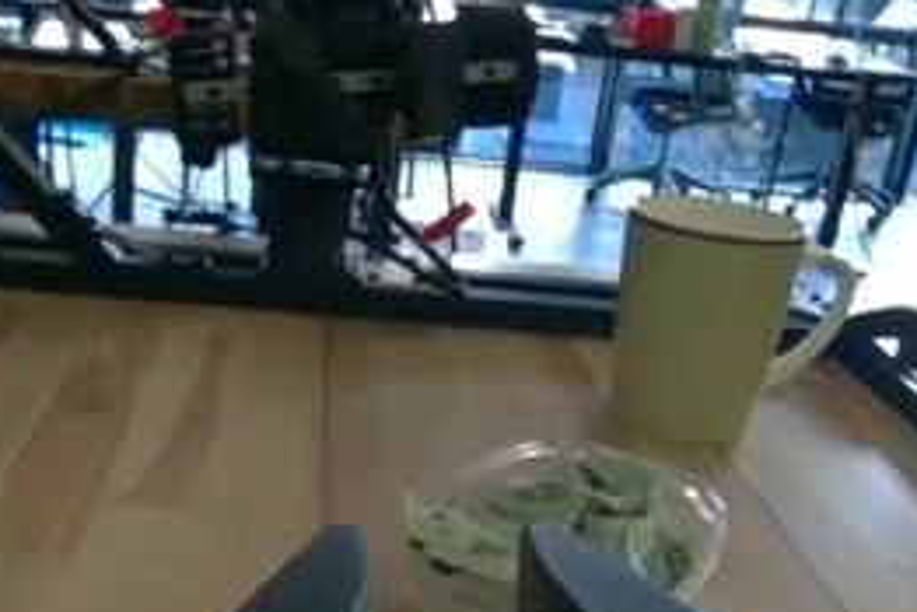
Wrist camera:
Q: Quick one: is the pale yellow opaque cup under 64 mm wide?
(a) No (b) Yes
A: a
